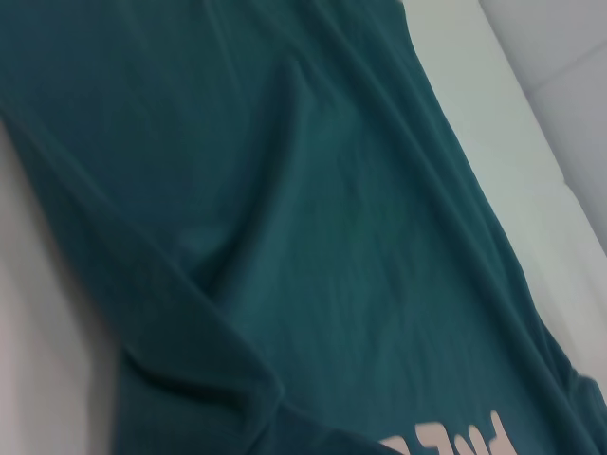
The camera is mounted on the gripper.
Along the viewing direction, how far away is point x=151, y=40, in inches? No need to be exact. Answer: Depth: 12 in.
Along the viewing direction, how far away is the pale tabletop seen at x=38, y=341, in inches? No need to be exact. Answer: Depth: 8 in.
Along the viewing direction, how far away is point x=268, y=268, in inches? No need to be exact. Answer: Depth: 11 in.
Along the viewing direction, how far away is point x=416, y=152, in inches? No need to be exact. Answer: Depth: 18 in.
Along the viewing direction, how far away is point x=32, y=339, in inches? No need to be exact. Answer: Depth: 8 in.
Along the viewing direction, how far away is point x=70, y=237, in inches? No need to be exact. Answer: Depth: 8 in.
